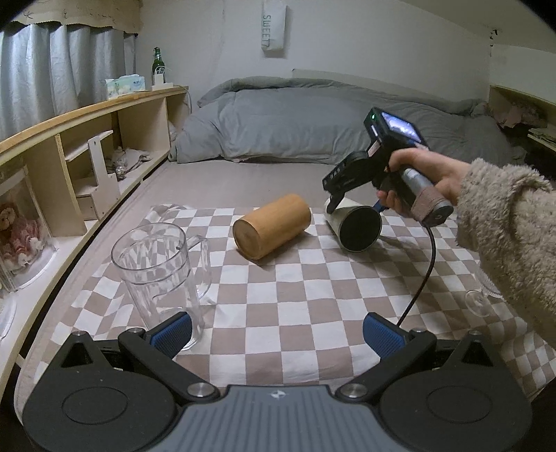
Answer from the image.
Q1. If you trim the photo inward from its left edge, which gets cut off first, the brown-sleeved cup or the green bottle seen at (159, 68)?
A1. the green bottle

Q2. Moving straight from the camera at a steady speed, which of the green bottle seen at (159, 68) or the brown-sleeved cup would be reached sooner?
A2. the brown-sleeved cup

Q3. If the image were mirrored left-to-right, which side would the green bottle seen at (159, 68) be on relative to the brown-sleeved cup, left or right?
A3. right

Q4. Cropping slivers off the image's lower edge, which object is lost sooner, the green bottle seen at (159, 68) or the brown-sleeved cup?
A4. the brown-sleeved cup

